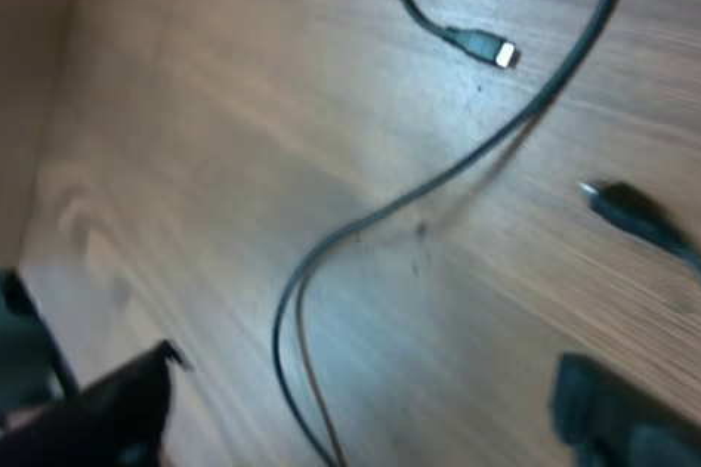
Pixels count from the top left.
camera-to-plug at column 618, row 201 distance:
22.5 cm
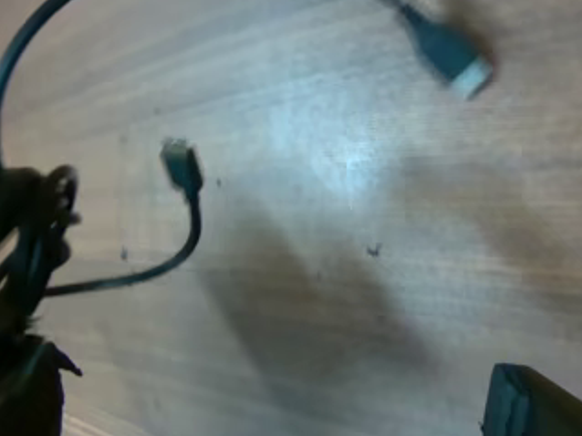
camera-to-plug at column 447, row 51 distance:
28.0 cm
